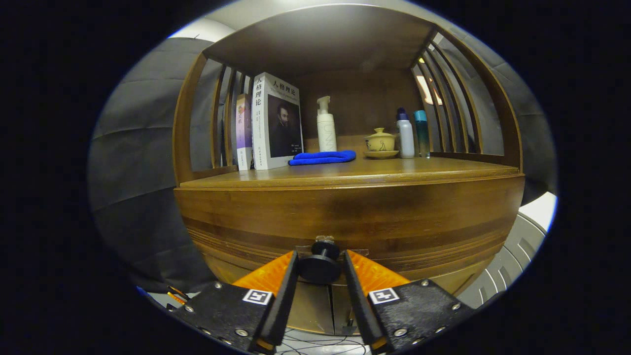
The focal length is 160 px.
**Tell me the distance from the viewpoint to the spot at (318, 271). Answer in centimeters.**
Around 11.9 centimeters.

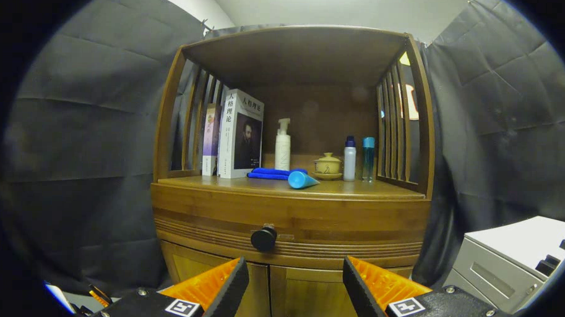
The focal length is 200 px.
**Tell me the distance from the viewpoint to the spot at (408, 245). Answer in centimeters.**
Around 27.2 centimeters.

